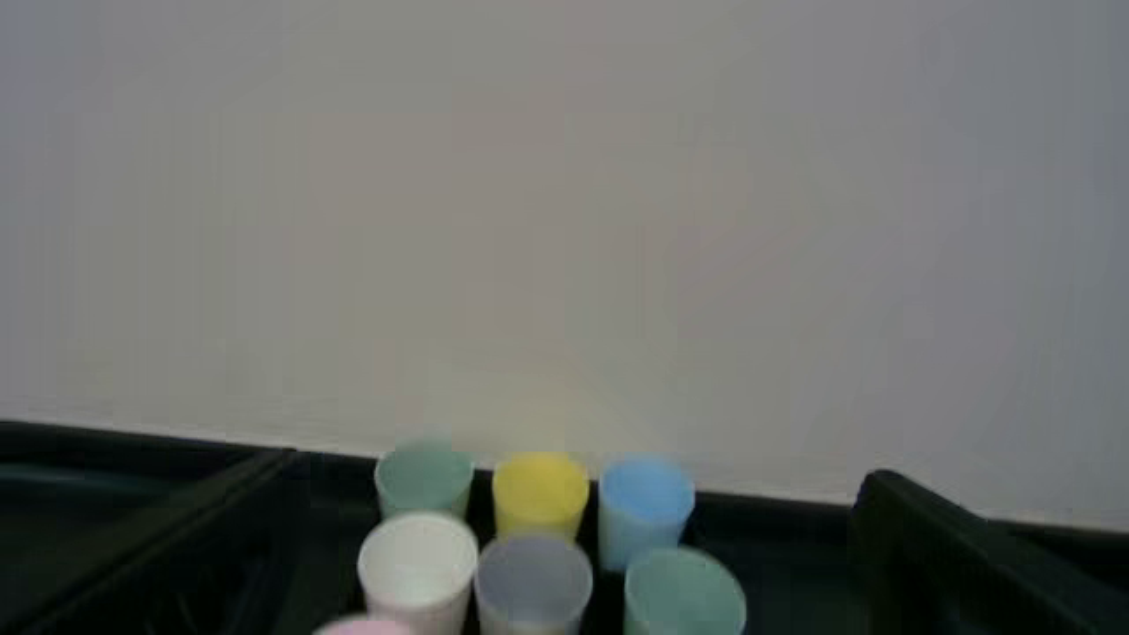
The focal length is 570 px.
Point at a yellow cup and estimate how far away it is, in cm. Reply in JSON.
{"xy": [538, 478], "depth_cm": 45.9}
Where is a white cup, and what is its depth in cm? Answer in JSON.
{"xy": [417, 561], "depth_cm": 38.6}
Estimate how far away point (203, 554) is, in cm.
7.1
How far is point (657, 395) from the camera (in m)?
0.476
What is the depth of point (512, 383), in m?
0.476
